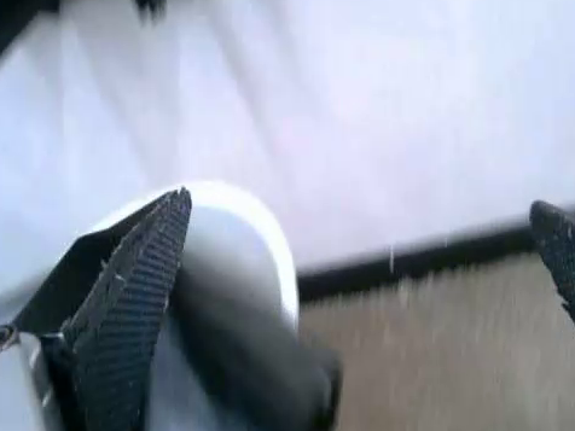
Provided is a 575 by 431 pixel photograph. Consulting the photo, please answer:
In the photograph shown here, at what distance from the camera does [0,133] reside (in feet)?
1.599

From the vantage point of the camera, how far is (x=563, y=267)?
10.0 cm

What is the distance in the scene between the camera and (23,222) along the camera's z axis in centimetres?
56.2

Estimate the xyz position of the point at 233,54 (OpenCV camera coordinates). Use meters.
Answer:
(-0.057, -0.130, 0.422)

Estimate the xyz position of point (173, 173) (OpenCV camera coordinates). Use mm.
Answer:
(-143, -41, 504)

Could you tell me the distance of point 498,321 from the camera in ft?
1.626

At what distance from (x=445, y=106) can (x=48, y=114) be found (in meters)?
0.461

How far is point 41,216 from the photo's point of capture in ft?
1.815

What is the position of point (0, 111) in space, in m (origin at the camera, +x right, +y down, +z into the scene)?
(-0.337, -0.092, 0.473)

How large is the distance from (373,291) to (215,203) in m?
0.297

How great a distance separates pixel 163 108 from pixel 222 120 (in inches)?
2.70

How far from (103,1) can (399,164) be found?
35.3 cm

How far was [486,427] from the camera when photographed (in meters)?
0.435

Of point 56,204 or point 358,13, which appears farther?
point 56,204

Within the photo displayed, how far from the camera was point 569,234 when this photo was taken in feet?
0.317

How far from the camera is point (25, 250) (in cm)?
59.0

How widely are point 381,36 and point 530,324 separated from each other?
33.2cm

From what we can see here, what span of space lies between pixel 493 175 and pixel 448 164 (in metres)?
0.060

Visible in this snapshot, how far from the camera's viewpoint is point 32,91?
0.457m
